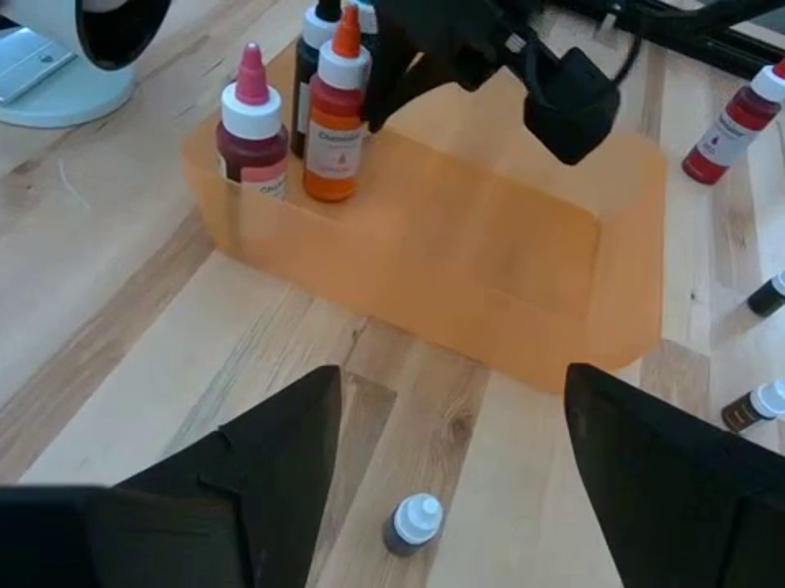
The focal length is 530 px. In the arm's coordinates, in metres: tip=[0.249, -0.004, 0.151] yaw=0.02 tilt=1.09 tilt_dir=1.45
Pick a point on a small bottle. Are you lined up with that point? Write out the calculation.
Small bottle: pixel (414, 523)
Spot straight below the gripper: (341, 579)
Error right in the picture ≈ 0.022 m
Error up in the picture ≈ 0.013 m
Picture right, in the arm's axes = (cos(yaw), sin(yaw)) = (cos(0.02), sin(0.02)) = (1.000, 0.020)
Picture up, in the arm's axes = (-sin(yaw), cos(yaw)) = (-0.020, 1.000)
Move = error right · picture right + error up · picture up = 0.022 · (1.000, 0.020) + 0.013 · (-0.020, 1.000) = (0.022, 0.013) m
New position = tip + move = (0.249, -0.004) + (0.022, 0.013) = (0.271, 0.009) m
Distance to move = √(0.022² + 0.013²) = 0.026 m
Lined up (within 0.02 m)? 0.026 ≥ 0.02, so no
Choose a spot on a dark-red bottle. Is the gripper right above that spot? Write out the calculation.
Dark-red bottle: pixel (251, 134)
Spot straight below the gripper: (341, 579)
Error right in the picture ≈ -0.071 m
Error up in the picture ≈ 0.162 m
Picture right, in the arm's axes = (cos(yaw), sin(yaw)) = (cos(0.02), sin(0.02)) = (1.000, 0.020)
Picture up, in the arm's axes = (-sin(yaw), cos(yaw)) = (-0.020, 1.000)
Move = error right · picture right + error up · picture up = -0.071 · (1.000, 0.020) + 0.162 · (-0.020, 1.000) = (-0.074, 0.161) m
New position = tip + move = (0.249, -0.004) + (-0.074, 0.161) = (0.175, 0.157) m
Distance to move = √((-0.074)² + 0.161²) = 0.177 m
Lined up (within 0.02 m)? 0.177 ≥ 0.02, so no
